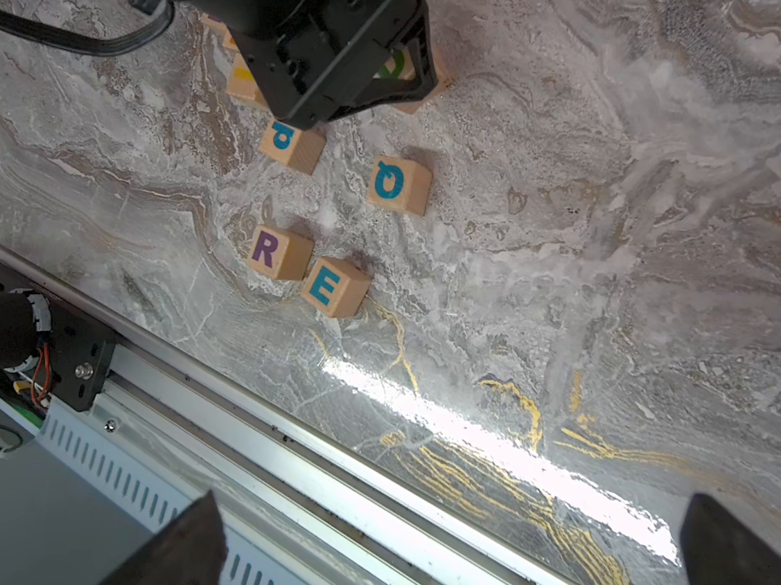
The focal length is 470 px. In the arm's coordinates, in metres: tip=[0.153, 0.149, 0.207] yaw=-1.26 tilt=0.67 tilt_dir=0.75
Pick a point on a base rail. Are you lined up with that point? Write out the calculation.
Base rail: at (283, 426)
Spot straight below the gripper: (551, 393)
Offset right in the picture ≈ -0.194 m
Offset up in the picture ≈ -0.032 m
Picture right, in the arm's axes = (cos(yaw), sin(yaw)) = (cos(-1.26), sin(-1.26)) = (0.306, -0.952)
Picture up, in the arm's axes = (-sin(yaw), cos(yaw)) = (0.952, 0.306)
Move = offset right · picture right + offset up · picture up = -0.194 · (0.306, -0.952) + (-0.032) · (0.952, 0.306) = (-0.090, 0.175) m
Target = tip + move = (0.153, 0.149) + (-0.090, 0.175) = (0.063, 0.324) m
Distance to move = √((-0.090)² + 0.175²) = 0.197 m
Lined up (within 0.02 m)? 0.197 ≥ 0.02, so no
